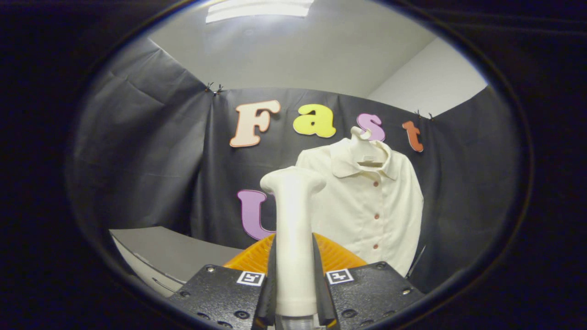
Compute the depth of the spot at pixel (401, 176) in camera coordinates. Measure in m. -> That's 0.382 m.
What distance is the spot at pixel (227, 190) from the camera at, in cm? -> Around 68.6 cm.
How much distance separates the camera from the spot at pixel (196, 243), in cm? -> I'd say 36.4 cm.
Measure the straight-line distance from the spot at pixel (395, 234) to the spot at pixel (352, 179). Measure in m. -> My estimate is 0.225 m.
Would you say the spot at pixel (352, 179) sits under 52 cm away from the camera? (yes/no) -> Yes.
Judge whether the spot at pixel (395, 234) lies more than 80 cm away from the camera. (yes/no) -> No.
